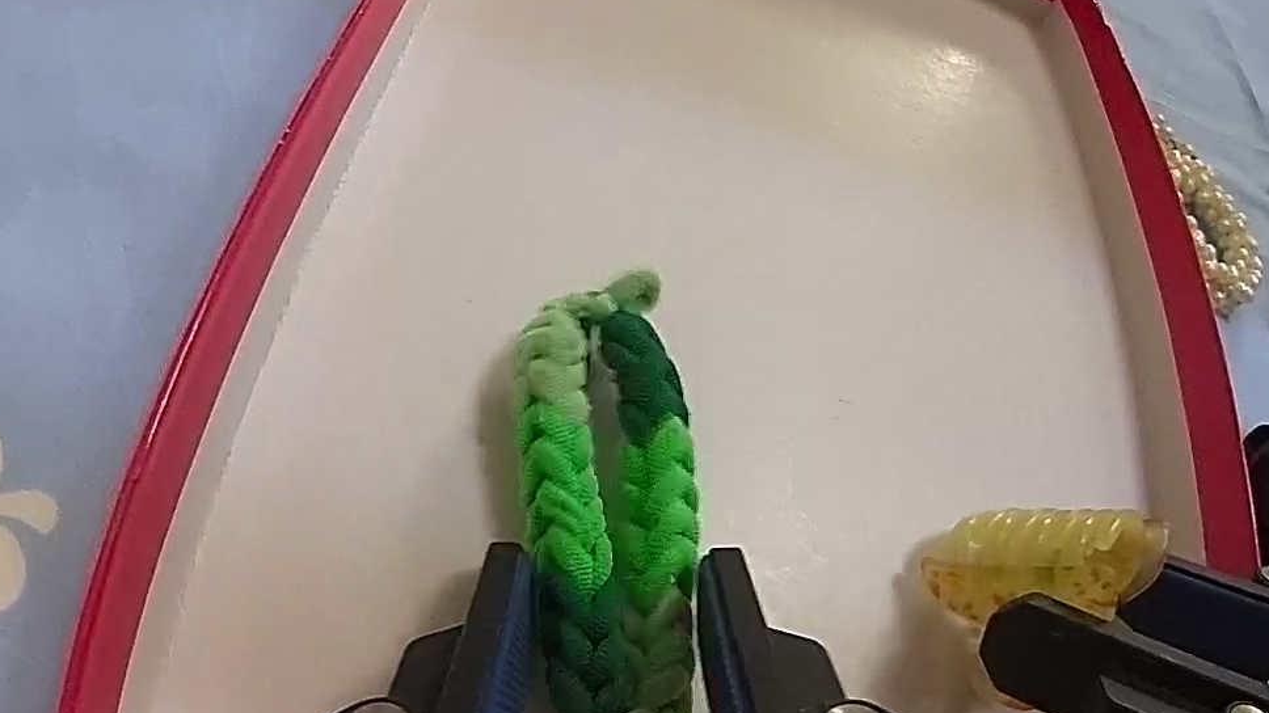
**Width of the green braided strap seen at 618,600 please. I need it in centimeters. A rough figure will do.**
I'd say 3cm.

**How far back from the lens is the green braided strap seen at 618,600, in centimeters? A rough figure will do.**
Depth: 12cm.

